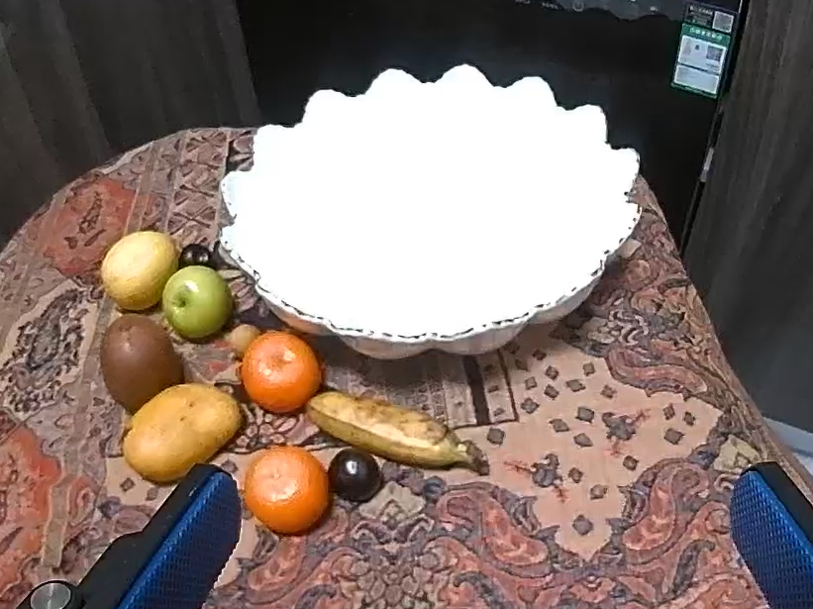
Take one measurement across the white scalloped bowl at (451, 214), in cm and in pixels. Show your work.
Actual size ≈ 27.1 cm
Edges: (226, 222), (632, 201)
Size in pixels = √((632 - 226)² + (222 - 201)²) = 407 px
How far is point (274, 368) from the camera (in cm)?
33.3
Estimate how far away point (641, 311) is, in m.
0.400
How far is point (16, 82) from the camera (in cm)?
47.1
